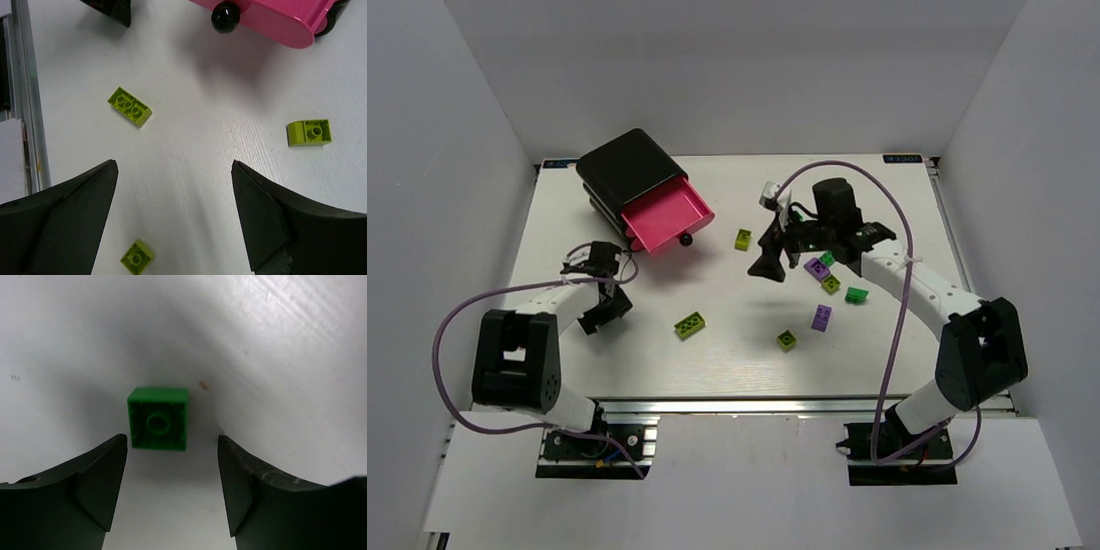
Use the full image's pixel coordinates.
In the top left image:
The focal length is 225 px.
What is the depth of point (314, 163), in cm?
30.8
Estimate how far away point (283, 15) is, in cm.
21.0
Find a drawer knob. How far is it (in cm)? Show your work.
Pixel: (226, 15)
Opposite edges: (211, 17), (239, 17)
Apparent size = 239 − 211 = 28 px
True size ≈ 3.0 cm
Distance = focal length × true size / apparent size = 225 × 3.0 / 28 = 24.1 cm
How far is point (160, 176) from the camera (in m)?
0.334
